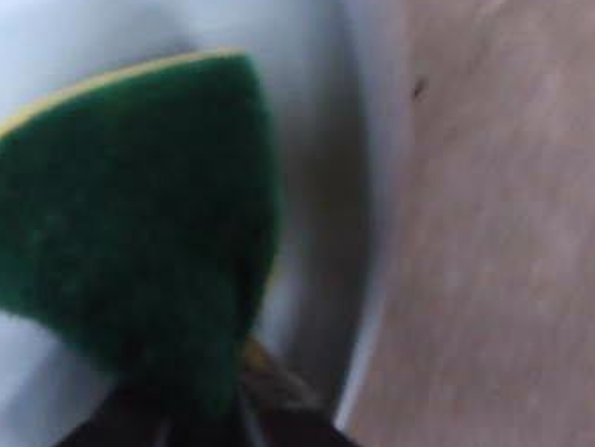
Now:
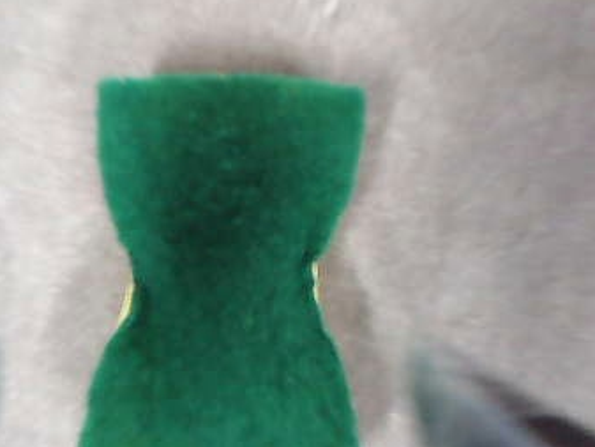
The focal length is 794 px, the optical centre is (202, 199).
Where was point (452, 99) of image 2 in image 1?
[559, 108]
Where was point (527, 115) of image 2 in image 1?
out of view
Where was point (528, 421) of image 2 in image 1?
on the gripper
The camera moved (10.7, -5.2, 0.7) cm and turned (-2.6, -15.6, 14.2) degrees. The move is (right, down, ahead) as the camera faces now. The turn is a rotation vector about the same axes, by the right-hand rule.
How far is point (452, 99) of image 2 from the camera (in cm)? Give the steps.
Match in image 1: (559, 108)
Lens distortion: small
Without the rotation = (559, 108) rotated by (2.6, 15.6, -14.2) degrees = (819, -80)
Disparity in x = 819 - 452 = 367 px
Pixels from centre = 819 - 202 = 617 px
Depth = (focal length × move right - pixels from centre × move ahead) / disparity = (794 × 10.7 - 617 × 0.7) / 367 = (8495.8 - 431.9) / 367 = 8063.9 / 367 = 22.0 cm
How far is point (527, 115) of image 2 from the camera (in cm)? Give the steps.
Match in image 1: out of view, so can't triangulate
Depth by eye ≈ 22.0 cm
